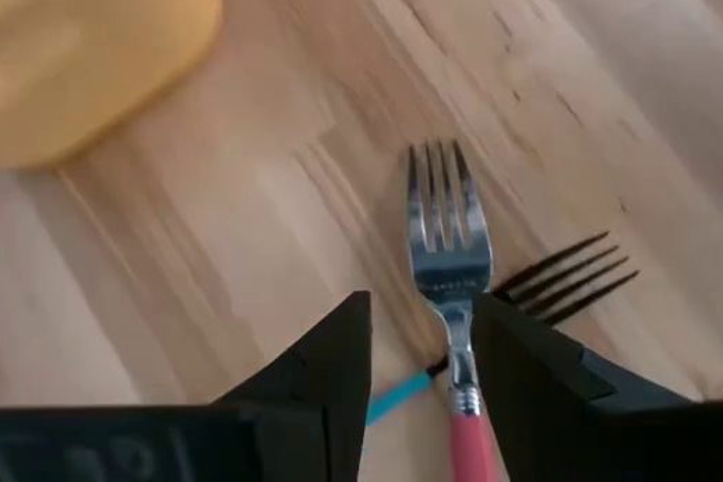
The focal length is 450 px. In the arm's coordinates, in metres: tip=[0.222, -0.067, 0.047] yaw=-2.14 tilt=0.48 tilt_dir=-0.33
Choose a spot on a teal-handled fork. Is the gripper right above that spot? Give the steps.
Teal-handled fork: at (543, 299)
Going straight down, the gripper lands at: (432, 298)
Error right in the picture ~ 0.040 m
Error up in the picture ~ -0.001 m
Picture right, in the arm's axes = (cos(yaw), sin(yaw)) = (cos(-2.14), sin(-2.14)) = (-0.539, -0.842)
Picture up, in the arm's axes = (-sin(yaw), cos(yaw)) = (0.842, -0.539)
Move = error right * picture right + error up * picture up = 0.040 * (-0.539, -0.842) + (-0.001) * (0.842, -0.539) = (-0.022, -0.033) m
Target = tip + move = (0.222, -0.067) + (-0.022, -0.033) = (0.200, -0.100) m
Distance to move = sqrt((-0.022)**2 + (-0.033)**2) = 0.040 m
Lined up (within 0.02 m)? 0.040 >= 0.02, so no
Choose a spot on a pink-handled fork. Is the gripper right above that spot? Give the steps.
Pink-handled fork: at (452, 278)
Going straight down, the gripper lands at: (432, 298)
Error right in the picture ~ 0.007 m
Error up in the picture ~ 0.007 m
Picture right, in the arm's axes = (cos(yaw), sin(yaw)) = (cos(-2.14), sin(-2.14)) = (-0.539, -0.842)
Picture up, in the arm's axes = (-sin(yaw), cos(yaw)) = (0.842, -0.539)
Move = error right * picture right + error up * picture up = 0.007 * (-0.539, -0.842) + 0.007 * (0.842, -0.539) = (0.002, -0.010) m
Target = tip + move = (0.222, -0.067) + (0.002, -0.010) = (0.224, -0.077) m
Distance to move = sqrt(0.002**2 + (-0.010)**2) = 0.010 m
Lined up (within 0.02 m)? 0.010 < 0.02, so yes
